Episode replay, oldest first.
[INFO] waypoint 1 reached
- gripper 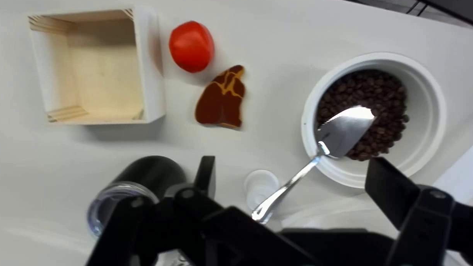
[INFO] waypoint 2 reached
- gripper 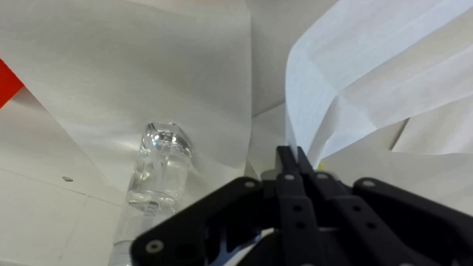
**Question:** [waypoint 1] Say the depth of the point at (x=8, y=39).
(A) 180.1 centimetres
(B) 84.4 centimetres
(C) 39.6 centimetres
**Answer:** (C)

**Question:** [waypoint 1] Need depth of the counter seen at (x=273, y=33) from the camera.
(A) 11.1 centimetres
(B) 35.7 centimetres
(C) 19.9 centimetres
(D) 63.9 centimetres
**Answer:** (B)

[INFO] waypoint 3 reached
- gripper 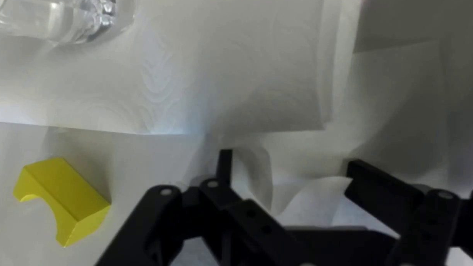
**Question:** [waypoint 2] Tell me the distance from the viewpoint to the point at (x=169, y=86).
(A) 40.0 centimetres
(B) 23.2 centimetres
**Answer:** (B)

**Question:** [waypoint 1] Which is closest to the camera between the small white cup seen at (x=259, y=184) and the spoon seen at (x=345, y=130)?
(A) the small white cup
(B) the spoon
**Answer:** (B)

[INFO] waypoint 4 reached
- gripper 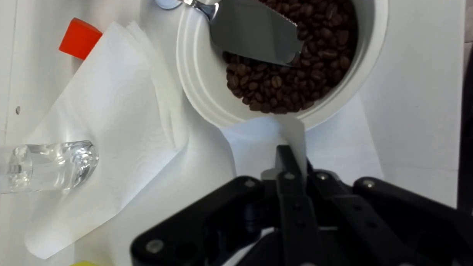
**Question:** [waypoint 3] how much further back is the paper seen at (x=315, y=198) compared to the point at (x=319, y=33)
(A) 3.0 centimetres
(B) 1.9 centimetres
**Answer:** (A)

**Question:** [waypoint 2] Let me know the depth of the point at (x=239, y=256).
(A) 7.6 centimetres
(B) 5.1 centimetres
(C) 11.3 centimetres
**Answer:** (C)

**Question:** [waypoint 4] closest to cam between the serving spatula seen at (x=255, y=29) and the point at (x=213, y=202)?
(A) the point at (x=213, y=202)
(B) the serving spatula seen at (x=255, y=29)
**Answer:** (A)

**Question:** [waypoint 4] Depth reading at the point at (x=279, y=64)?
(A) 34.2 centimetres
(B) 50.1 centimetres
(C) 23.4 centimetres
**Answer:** (C)

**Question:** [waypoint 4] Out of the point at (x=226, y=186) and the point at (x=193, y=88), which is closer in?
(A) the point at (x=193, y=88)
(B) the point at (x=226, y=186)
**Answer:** (B)

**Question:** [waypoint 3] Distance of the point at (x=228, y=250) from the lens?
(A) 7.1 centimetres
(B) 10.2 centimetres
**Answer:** (B)

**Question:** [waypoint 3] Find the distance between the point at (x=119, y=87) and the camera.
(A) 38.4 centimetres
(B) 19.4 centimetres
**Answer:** (B)

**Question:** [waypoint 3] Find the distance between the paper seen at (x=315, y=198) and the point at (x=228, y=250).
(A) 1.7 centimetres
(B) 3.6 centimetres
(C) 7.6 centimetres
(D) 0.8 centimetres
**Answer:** (C)

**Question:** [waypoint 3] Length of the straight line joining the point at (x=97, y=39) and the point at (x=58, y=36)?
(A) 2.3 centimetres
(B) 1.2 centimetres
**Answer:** (A)

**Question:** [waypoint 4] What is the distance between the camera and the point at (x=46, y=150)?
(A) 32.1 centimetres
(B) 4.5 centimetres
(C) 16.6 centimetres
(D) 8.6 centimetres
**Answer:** (A)

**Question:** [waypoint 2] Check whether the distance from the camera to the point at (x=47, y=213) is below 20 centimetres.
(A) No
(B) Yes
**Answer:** (A)

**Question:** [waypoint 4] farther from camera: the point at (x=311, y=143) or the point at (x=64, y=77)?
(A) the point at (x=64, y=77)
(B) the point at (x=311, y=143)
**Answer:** (A)

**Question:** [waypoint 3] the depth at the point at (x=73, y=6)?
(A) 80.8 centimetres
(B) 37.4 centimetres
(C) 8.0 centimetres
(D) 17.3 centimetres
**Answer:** (D)

